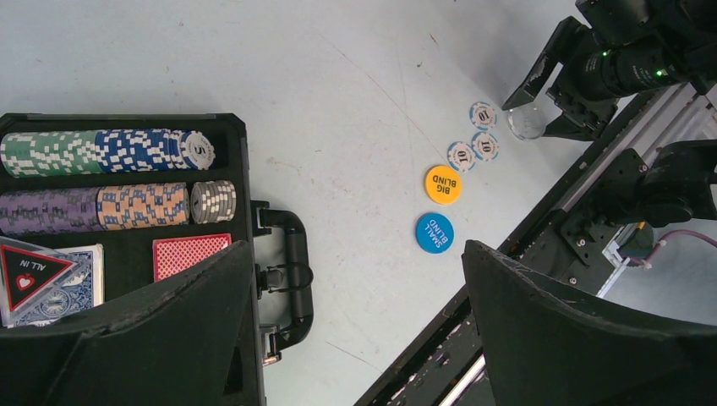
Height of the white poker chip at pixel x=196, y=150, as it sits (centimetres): 6.0
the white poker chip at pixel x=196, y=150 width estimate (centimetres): 3.6
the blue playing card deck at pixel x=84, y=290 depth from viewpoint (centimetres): 30.1
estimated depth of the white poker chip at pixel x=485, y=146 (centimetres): 49.3
